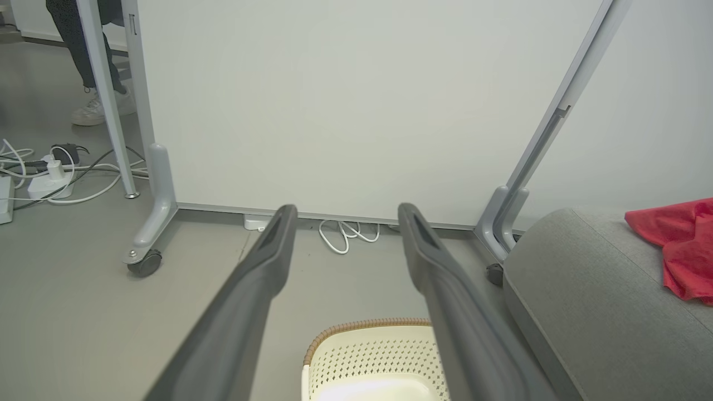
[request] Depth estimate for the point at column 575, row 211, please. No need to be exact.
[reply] Measured from the camera, the point at column 575, row 211 is 22 in away.
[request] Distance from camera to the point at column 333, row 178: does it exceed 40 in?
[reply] No
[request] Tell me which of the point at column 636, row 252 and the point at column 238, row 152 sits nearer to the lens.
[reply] Between the point at column 636, row 252 and the point at column 238, row 152, the lens is nearest to the point at column 636, row 252.
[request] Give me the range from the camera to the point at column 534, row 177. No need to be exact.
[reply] Measured from the camera, the point at column 534, row 177 is 33 in away.
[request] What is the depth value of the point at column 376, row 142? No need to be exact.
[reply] From the lens, the point at column 376, row 142 is about 27 in away.
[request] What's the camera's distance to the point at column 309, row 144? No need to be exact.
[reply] Judging by eye, the point at column 309, row 144 is 27 in from the camera.
